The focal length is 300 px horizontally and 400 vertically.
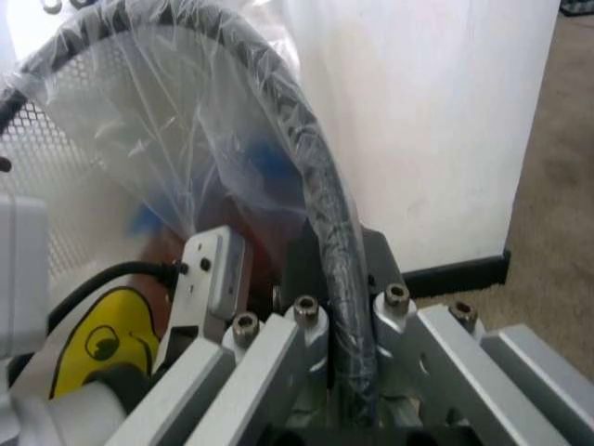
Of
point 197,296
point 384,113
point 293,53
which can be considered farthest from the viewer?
point 384,113

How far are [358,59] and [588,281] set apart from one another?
542mm

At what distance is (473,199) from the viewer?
499 mm

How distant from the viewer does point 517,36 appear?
1.316 ft

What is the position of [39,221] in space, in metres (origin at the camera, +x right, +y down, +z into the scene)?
(-0.090, -0.001, 0.106)

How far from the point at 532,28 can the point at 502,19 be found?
0.148 ft

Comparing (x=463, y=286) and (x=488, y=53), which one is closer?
(x=488, y=53)

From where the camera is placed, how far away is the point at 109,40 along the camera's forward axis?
13.7cm

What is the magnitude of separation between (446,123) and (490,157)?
3.66 inches

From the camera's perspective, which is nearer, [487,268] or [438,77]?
[438,77]

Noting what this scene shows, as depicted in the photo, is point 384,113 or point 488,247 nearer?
point 384,113

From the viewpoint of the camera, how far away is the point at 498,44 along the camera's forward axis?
1.326 ft

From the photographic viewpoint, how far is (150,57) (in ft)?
0.46

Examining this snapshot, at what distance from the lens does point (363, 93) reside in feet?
1.38

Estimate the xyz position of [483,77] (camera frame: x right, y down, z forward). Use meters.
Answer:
(0.268, -0.157, 0.420)

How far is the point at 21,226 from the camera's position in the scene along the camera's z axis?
10.2 centimetres

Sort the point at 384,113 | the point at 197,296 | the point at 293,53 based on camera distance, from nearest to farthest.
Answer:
the point at 197,296 < the point at 293,53 < the point at 384,113

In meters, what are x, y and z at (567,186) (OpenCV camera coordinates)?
(0.705, -0.077, 0.763)

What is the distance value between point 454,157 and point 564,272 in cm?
32.6

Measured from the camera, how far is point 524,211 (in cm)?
71.3

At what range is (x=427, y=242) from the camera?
0.53 metres

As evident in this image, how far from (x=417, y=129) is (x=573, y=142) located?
0.82m

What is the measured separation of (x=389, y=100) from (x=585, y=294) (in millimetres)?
460
